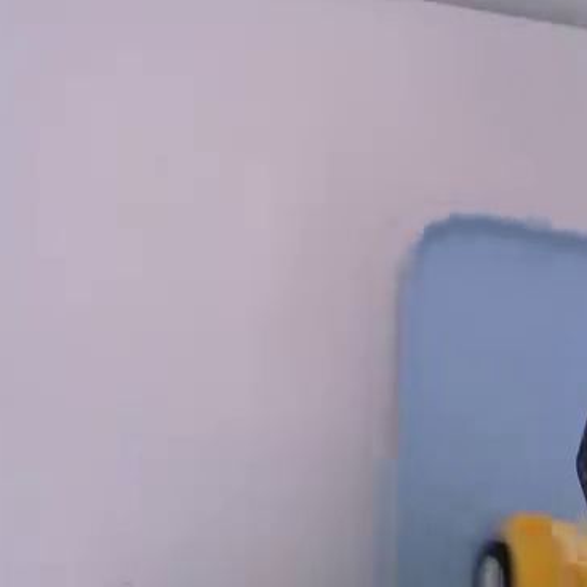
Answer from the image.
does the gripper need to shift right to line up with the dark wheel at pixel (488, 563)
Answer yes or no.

yes

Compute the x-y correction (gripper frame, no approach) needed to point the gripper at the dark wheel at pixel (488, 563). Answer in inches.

right: 2.9, down: 5.0

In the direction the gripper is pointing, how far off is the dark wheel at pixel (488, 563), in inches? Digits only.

2.7

